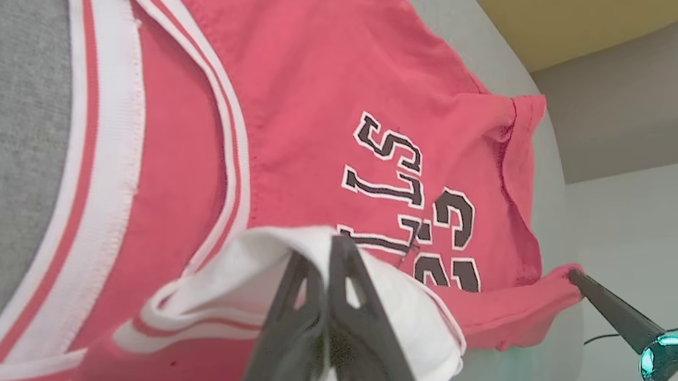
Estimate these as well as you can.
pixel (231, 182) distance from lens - 0.17 metres
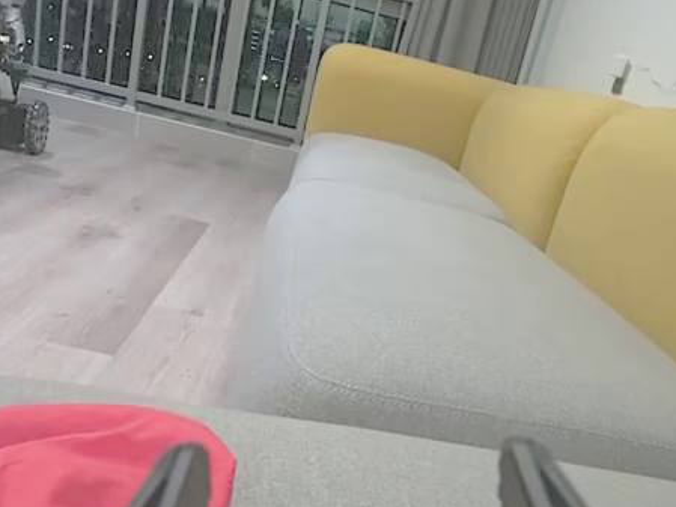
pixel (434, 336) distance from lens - 0.76 metres
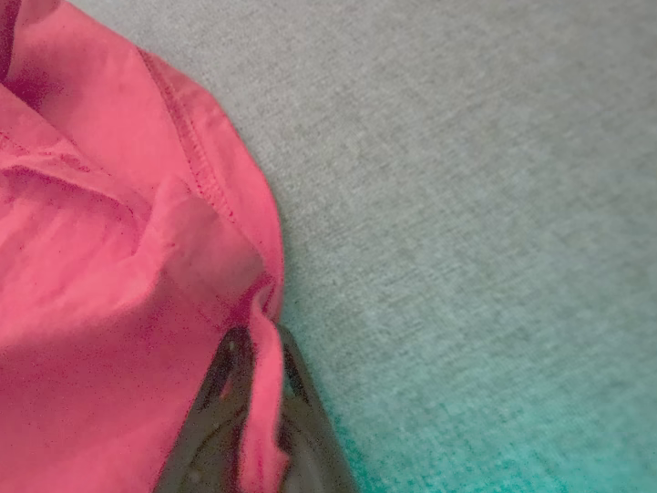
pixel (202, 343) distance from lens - 0.09 metres
